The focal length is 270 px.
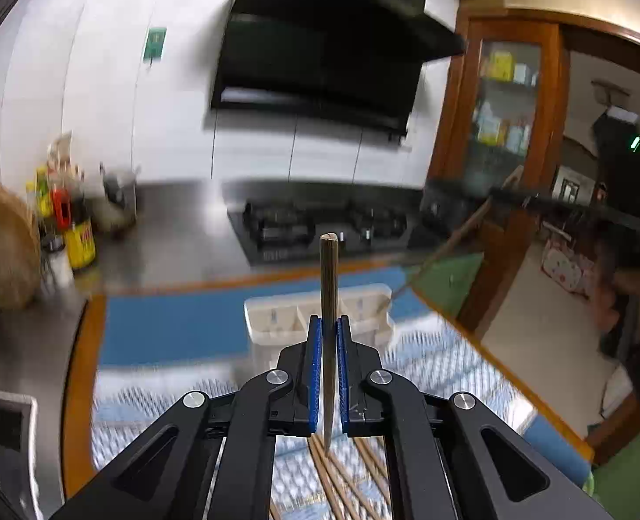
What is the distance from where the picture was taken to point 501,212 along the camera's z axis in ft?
3.585

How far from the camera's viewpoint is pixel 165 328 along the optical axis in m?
0.404

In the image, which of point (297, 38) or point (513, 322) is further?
point (513, 322)

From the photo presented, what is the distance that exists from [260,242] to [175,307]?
0.394 m

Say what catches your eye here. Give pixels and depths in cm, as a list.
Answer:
- wooden chopstick [328, 314]: 11.7 cm
- white divided utensil holder [358, 310]: 37.2 cm

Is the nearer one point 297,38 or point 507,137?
point 297,38

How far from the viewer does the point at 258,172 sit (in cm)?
103.3

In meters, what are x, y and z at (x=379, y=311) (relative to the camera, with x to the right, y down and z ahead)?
(0.085, 0.075, 0.377)

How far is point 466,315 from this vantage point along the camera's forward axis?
51.25 inches

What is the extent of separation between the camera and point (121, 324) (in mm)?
378

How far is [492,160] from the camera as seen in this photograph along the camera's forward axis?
111.6 centimetres

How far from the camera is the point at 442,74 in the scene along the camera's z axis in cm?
113.0

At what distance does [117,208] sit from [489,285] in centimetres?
160.9

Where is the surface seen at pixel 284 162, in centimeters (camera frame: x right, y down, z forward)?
(-14.9, -40.1, 105.8)

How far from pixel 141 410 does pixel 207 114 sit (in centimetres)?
93.6

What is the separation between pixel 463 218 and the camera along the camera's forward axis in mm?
1029

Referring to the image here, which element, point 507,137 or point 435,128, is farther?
point 435,128

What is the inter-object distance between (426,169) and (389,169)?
28.6cm
